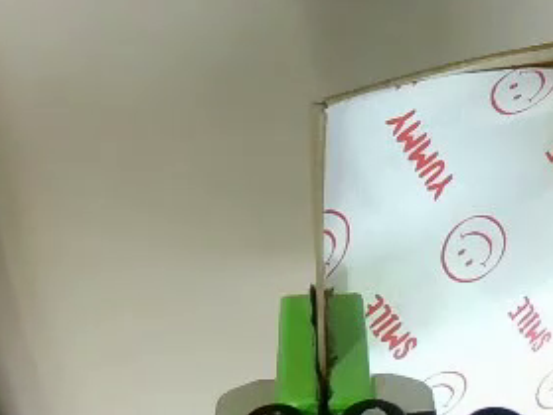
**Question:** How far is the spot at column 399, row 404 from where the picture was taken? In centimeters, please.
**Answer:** 11.3 centimeters

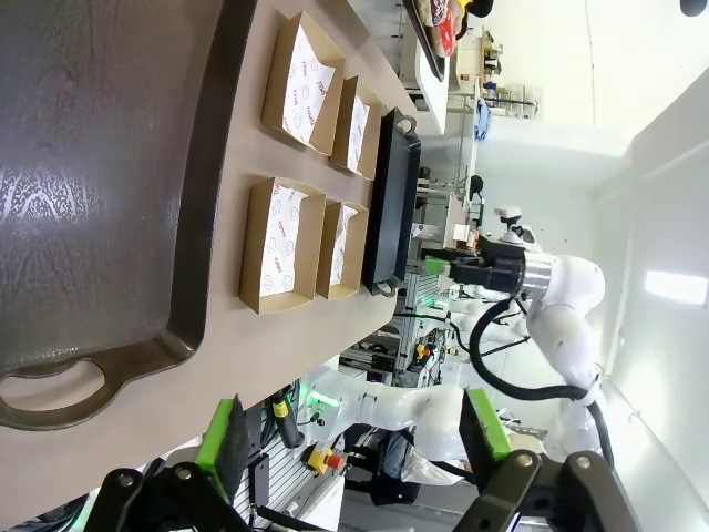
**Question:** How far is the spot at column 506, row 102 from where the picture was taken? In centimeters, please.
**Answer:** 415.5 centimeters

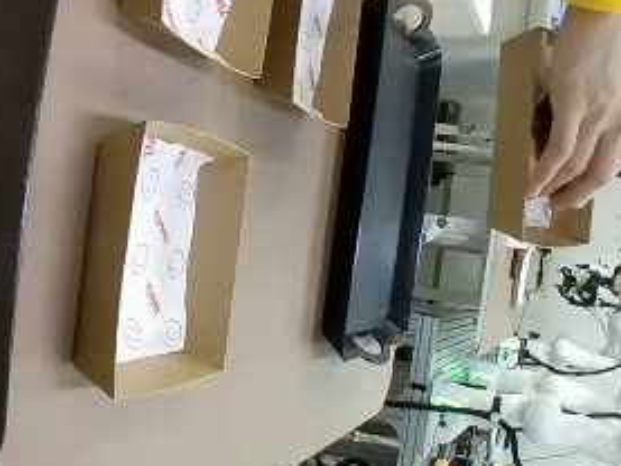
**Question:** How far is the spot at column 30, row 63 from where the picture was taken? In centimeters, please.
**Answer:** 31.4 centimeters

